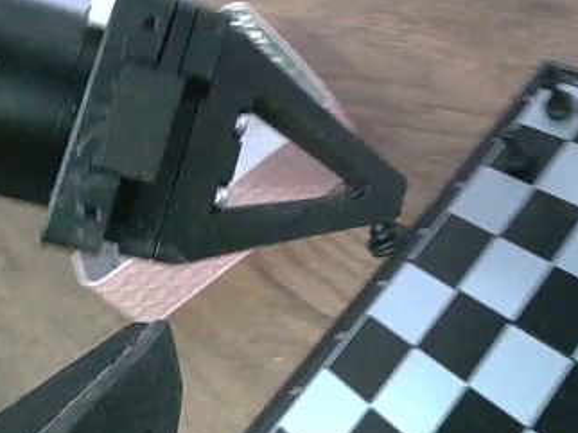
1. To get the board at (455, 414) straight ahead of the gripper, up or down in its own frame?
down
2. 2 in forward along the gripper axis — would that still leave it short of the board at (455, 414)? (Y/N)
Y
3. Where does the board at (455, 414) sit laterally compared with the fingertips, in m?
right: 0.023
